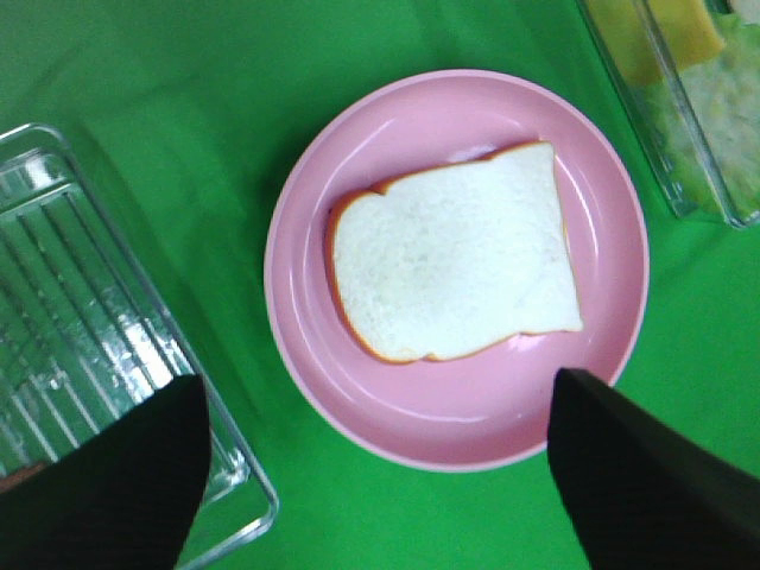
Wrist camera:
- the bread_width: 129 mm
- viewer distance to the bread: 299 mm
